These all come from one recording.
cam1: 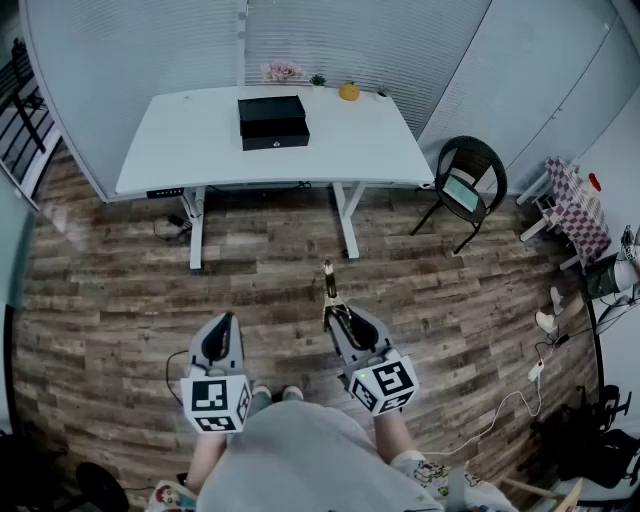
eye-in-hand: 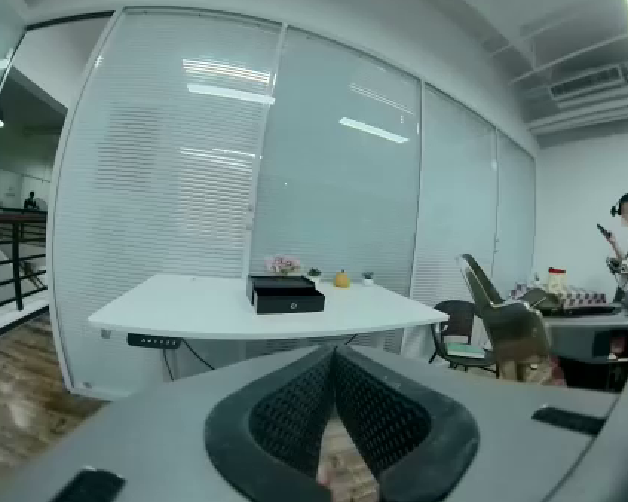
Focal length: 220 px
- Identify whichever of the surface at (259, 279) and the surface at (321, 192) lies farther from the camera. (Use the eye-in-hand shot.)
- The surface at (321, 192)
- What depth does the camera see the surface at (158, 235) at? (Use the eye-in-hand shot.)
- 0.98 m
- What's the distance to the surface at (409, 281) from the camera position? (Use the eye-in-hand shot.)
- 1.43 m
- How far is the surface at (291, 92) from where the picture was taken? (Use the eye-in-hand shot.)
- 1.10 m
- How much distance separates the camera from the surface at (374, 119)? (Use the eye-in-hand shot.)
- 1.26 m
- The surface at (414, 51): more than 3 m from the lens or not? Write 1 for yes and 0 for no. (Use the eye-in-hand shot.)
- 0
